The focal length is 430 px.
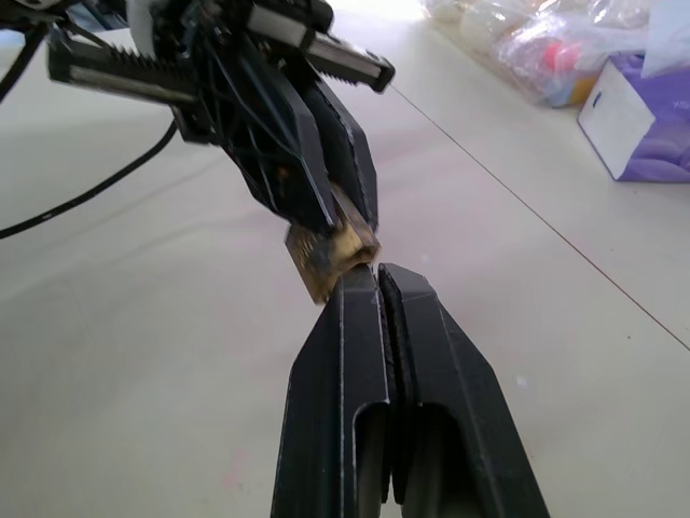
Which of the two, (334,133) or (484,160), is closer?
(334,133)

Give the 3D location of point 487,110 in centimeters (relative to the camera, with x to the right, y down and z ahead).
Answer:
(14.2, -14.3, 40.6)

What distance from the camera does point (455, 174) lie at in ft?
1.119

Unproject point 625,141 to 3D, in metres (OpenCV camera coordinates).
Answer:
(0.223, -0.092, 0.329)

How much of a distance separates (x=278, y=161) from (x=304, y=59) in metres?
0.054

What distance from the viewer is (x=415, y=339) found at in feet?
0.217

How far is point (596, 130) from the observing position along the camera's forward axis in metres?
0.370

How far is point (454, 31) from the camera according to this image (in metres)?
0.487

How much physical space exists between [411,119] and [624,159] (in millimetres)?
177

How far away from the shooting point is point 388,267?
0.090m

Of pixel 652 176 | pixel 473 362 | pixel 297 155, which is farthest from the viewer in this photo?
pixel 652 176

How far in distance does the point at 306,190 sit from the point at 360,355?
0.054 metres

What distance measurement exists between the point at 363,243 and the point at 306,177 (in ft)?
0.071

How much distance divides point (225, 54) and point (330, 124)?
3.6cm

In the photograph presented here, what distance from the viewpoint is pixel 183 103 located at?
137 millimetres

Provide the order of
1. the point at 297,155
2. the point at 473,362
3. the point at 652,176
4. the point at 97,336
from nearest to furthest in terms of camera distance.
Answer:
the point at 473,362
the point at 297,155
the point at 97,336
the point at 652,176

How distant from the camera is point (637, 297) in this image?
0.266 meters

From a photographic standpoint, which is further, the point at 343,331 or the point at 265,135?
the point at 265,135

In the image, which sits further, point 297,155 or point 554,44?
point 554,44

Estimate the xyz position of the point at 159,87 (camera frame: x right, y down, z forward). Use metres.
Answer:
(-0.056, -0.053, 0.131)

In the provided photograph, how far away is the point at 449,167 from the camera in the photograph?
346 mm

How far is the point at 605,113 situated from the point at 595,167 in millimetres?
45

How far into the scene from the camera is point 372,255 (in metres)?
0.105
